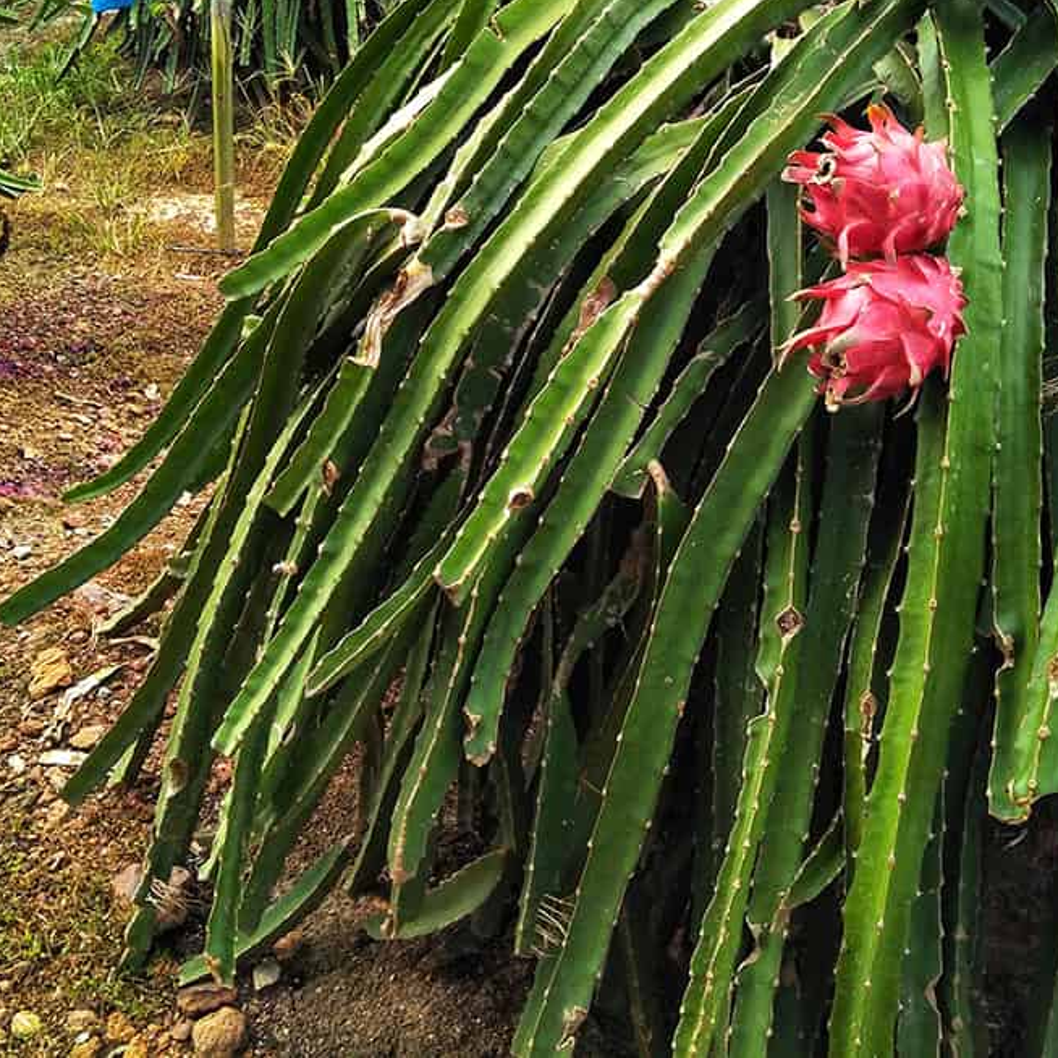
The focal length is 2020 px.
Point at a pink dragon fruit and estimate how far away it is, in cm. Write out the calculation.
Pixel: (877, 188)
Endpoints: (788, 169), (960, 206)
Size in the image = √((960 − 788)² + (206 − 169)²) = 176 px
True size ≈ 13.6 cm
Depth = focal length × true size ÷ size in the image = 2020 × 13.6 ÷ 176 = 156.1 cm
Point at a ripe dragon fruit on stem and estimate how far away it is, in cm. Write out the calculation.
Pixel: (882, 329)
Endpoints: (814, 376), (958, 275)
Size in the image = √((958 − 814)² + (376 − 275)²) = 176 px
True size ≈ 13.2 cm
Depth = focal length × true size ÷ size in the image = 2020 × 13.2 ÷ 176 = 151.5 cm
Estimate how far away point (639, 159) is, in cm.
167.5
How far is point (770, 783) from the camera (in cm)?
153.8
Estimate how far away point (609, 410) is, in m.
1.61
